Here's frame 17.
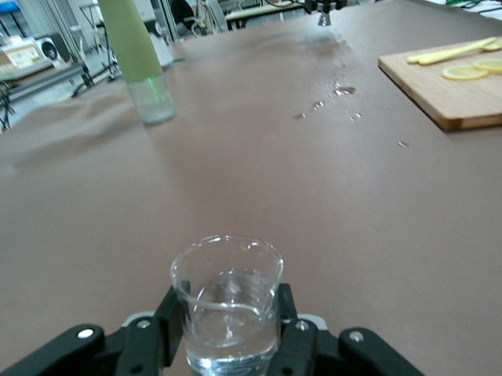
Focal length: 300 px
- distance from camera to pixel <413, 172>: 30.8 cm.
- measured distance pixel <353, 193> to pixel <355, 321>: 13.8 cm.
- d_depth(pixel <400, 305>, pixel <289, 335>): 8.5 cm.
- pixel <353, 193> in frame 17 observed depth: 29.8 cm.
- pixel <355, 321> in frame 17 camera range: 19.1 cm.
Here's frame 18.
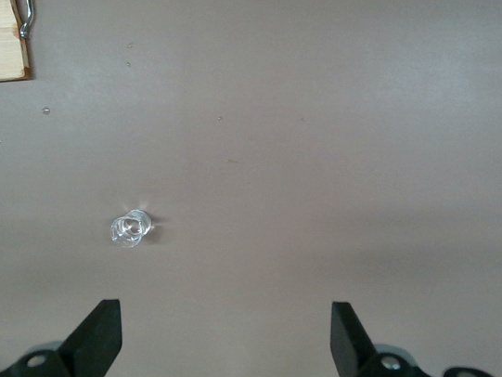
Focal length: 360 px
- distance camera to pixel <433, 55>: 55.9 cm.
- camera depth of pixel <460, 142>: 58.3 cm.
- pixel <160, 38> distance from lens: 55.3 cm.
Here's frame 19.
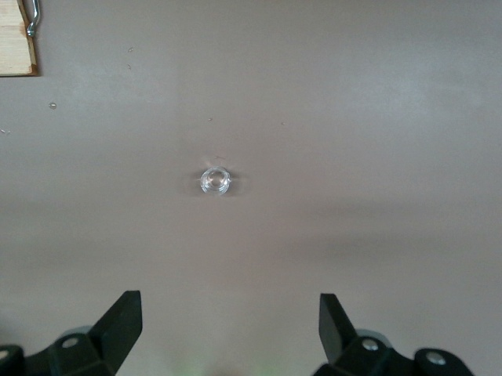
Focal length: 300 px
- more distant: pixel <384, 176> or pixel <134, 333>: Pixel <384, 176>.
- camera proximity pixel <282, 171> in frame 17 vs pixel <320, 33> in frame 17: Pixel <282, 171> in frame 17.
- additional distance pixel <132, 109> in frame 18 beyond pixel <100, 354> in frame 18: 43.9 cm.
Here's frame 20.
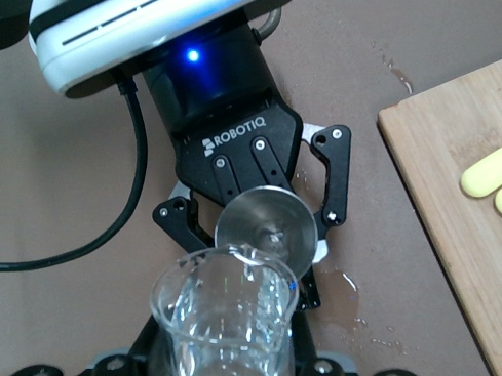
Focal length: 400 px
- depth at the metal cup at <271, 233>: 16.6 cm.
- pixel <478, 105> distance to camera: 29.1 cm.
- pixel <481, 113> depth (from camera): 28.9 cm.
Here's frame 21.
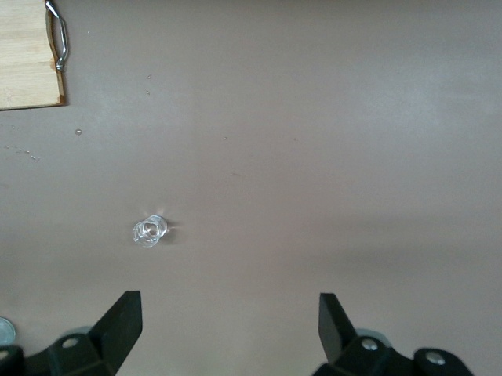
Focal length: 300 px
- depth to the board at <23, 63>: 54.0 cm.
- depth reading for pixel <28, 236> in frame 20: 39.9 cm.
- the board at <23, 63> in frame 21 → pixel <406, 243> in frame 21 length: 79.7 cm.
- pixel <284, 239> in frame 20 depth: 16.5 cm.
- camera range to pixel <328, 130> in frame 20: 18.6 cm.
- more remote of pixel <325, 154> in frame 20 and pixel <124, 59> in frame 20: Pixel <325, 154> in frame 20.
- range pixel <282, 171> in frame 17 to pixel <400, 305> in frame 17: 19.8 cm.
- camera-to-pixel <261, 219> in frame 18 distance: 60.2 cm.
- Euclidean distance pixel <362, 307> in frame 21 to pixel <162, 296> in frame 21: 41.4 cm.
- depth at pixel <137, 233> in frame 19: 59.1 cm.
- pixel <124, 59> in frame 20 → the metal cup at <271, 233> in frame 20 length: 8.8 cm.
